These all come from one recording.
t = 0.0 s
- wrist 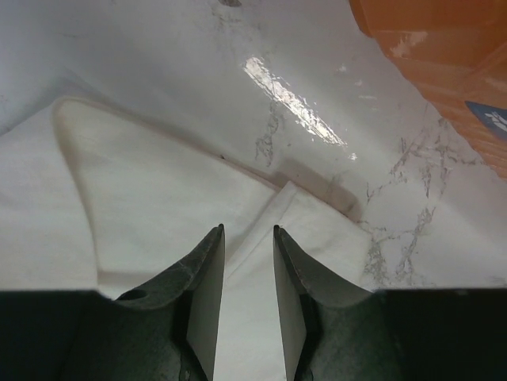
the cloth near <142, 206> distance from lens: 182 millimeters
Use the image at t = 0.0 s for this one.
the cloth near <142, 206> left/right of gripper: left
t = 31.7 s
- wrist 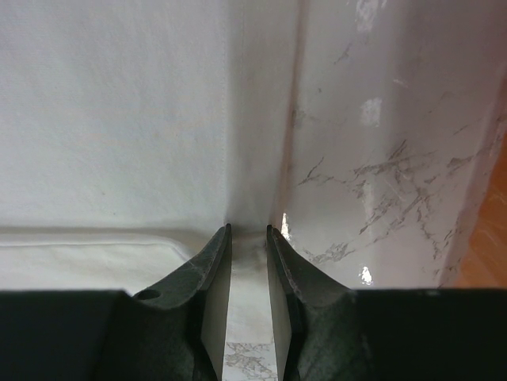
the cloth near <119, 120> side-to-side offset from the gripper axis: left by 49 millimeters
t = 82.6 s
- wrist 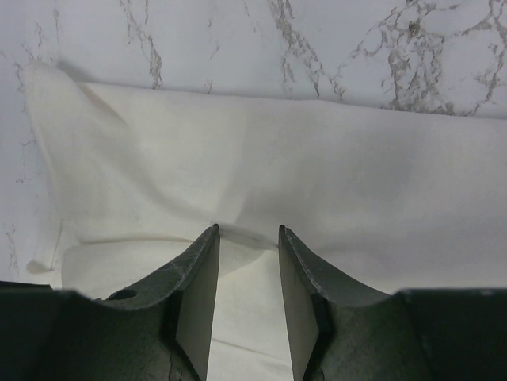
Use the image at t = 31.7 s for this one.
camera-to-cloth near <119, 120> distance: 119 millimeters
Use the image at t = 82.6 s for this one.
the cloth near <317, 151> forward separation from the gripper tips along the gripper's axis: 34 millimeters
